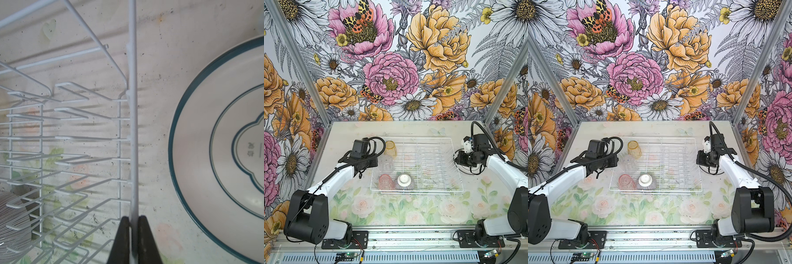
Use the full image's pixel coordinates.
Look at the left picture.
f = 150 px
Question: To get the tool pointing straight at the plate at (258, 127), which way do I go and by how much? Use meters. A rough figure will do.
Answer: Right 0.12 m, then up 0.04 m

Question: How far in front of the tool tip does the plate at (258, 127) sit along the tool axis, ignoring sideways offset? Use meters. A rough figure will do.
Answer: 0.06 m

